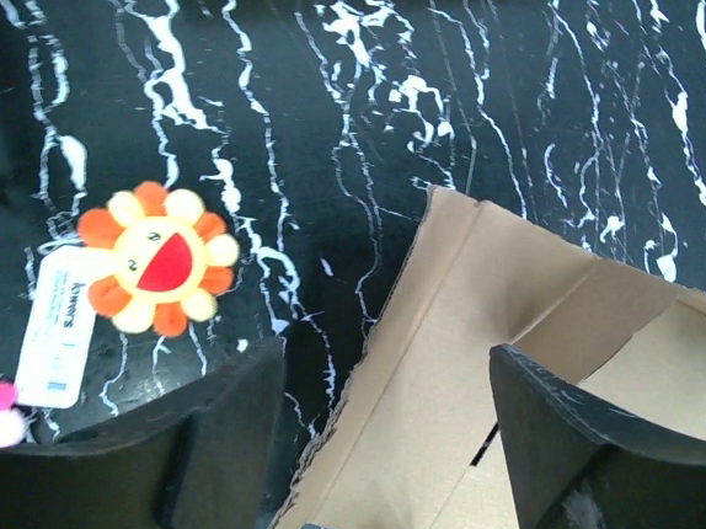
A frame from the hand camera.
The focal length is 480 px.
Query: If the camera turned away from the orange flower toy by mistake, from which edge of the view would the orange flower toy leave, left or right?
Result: Left
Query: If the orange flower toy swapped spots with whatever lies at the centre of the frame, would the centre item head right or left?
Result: Left
